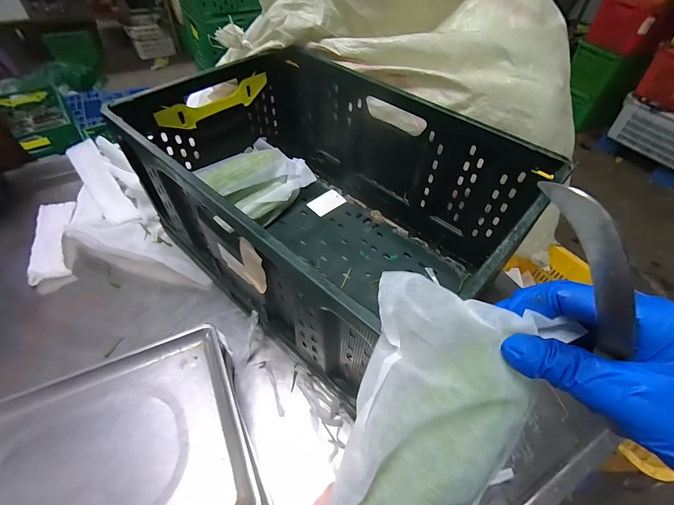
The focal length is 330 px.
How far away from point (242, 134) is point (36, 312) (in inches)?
20.56

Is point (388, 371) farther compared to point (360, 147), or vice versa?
point (360, 147)

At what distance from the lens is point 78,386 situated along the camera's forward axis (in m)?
0.409

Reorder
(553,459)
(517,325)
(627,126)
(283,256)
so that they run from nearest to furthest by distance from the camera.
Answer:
(517,325), (283,256), (553,459), (627,126)

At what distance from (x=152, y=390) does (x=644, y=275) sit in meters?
2.131

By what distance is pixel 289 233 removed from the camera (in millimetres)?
738

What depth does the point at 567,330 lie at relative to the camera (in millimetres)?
182

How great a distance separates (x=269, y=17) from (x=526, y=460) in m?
0.888

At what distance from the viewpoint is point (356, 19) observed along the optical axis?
0.690 metres

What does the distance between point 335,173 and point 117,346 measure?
57.7cm

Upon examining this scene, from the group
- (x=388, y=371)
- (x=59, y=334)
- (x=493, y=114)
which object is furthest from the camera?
(x=493, y=114)

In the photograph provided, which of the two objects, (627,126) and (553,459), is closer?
(553,459)

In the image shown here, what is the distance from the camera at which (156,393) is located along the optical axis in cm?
41.0

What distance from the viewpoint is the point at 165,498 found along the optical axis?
345 mm

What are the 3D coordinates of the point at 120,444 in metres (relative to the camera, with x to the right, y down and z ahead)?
(-0.248, 0.220, 0.374)

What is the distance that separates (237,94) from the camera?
650mm

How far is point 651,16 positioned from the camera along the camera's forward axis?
190.1 cm

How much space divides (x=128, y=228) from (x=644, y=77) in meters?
2.854

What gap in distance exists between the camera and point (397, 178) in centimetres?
68.5

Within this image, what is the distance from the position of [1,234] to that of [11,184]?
133 mm

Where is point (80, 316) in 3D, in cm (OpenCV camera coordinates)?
(-47.3, 11.8, 60.1)

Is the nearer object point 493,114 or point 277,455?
point 277,455

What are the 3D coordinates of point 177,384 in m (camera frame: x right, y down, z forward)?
(-0.204, 0.170, 0.419)
